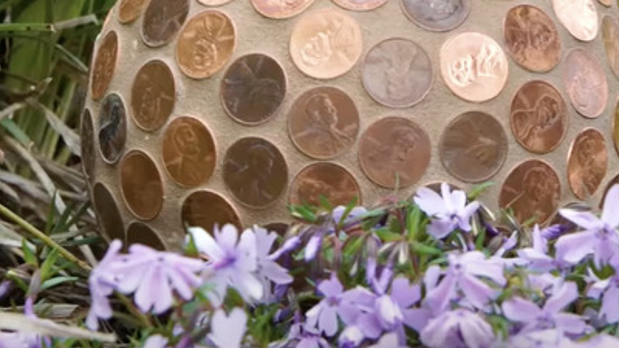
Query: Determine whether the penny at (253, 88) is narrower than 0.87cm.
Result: nope
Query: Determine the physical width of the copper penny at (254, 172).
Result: 1.9cm
